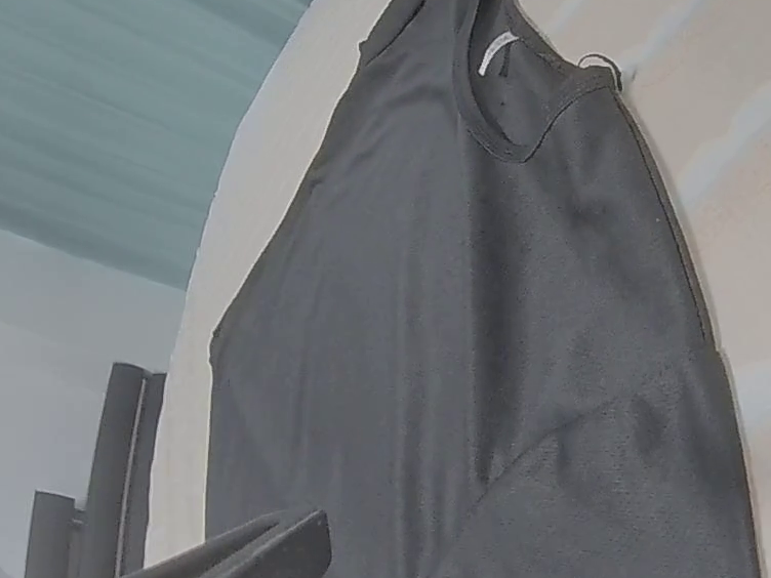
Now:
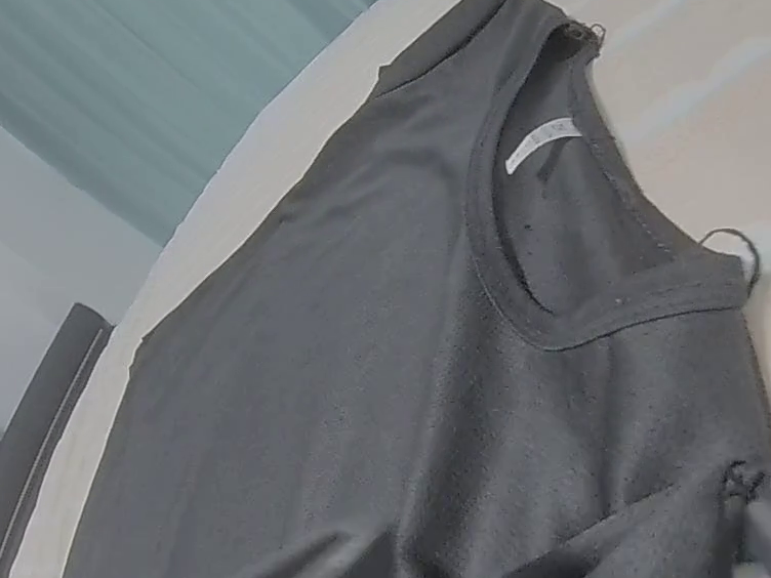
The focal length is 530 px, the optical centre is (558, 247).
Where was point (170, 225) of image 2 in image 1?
[185, 261]
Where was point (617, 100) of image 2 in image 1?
[537, 12]
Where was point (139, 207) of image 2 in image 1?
[147, 257]
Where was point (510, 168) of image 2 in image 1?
[481, 73]
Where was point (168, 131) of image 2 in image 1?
[153, 178]
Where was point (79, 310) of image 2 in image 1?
[119, 368]
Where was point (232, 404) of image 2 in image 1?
[326, 311]
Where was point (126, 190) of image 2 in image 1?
[129, 246]
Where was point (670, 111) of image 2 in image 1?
[569, 9]
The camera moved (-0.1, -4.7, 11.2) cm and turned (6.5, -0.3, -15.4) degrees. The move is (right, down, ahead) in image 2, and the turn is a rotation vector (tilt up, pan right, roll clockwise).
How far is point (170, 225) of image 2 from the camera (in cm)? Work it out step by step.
In image 1: (185, 261)
Lens distortion: too large to triangulate
Estimated depth ~ 214.1 cm
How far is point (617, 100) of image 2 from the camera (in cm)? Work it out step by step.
In image 1: (537, 12)
Lens distortion: too large to triangulate
Estimated depth ~ 20.9 cm
